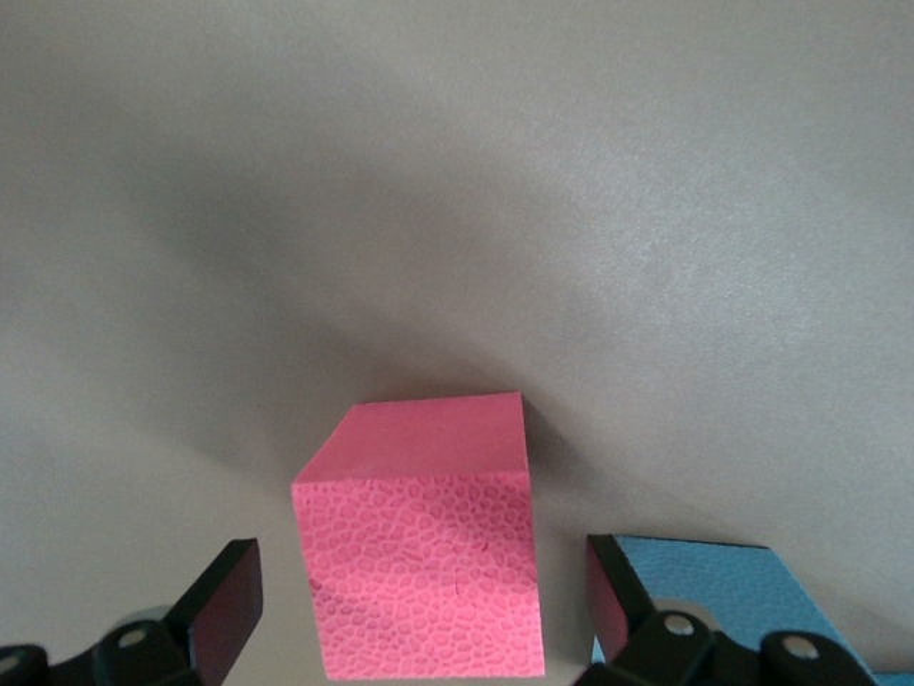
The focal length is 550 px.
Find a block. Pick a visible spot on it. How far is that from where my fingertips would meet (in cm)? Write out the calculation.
Where the fingertips would meet: pixel (424, 546), depth ~ 16.4 cm
Block: pixel (414, 510), depth ~ 13.5 cm
Forward = object depth - fingertip depth = 13.5 - 16.4 = -2.9 cm
Right of the fingertips ~ 0.0 cm
Down from the fingertips ~ -1.9 cm
Straight-line distance = sqrt(forward**2 + right**2 + down**2) = sqrt((-2.9)**2 + 0.0**2 + (-1.9)**2) = 3.5 cm
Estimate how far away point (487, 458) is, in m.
0.141
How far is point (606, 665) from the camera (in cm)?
8.7
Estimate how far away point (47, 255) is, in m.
0.190
